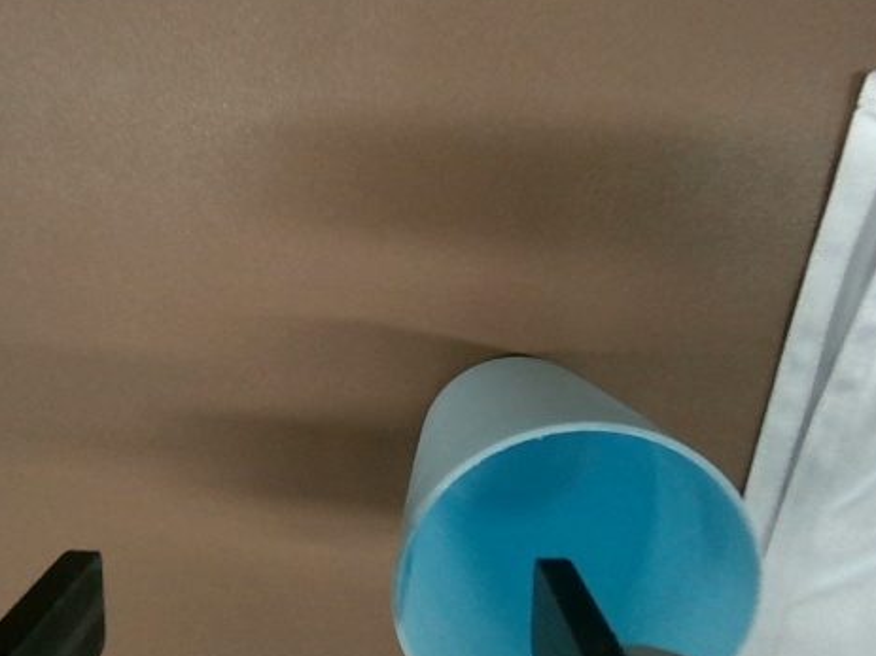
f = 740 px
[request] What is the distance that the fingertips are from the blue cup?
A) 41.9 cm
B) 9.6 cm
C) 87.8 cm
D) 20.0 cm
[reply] B) 9.6 cm
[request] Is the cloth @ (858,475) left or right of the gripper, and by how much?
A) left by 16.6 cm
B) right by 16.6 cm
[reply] B) right by 16.6 cm
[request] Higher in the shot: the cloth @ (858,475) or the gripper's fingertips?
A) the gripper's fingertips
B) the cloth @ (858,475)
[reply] B) the cloth @ (858,475)
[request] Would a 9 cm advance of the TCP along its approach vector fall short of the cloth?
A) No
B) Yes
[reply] A) No
